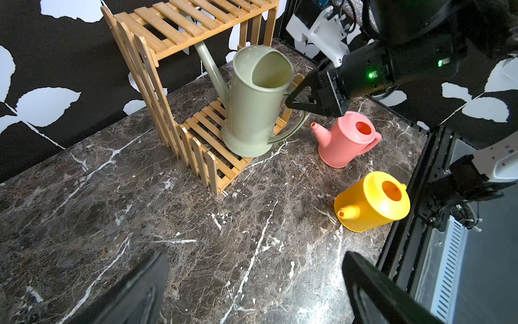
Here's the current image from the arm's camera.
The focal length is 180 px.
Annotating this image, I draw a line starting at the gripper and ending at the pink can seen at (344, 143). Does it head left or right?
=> right
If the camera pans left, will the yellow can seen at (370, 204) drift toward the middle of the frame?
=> no
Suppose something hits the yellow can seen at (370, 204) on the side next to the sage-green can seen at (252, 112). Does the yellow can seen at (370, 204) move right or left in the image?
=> right
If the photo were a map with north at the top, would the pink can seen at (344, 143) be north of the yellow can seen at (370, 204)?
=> yes
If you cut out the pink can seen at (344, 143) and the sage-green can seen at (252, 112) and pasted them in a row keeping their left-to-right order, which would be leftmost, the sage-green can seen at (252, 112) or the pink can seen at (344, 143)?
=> the sage-green can
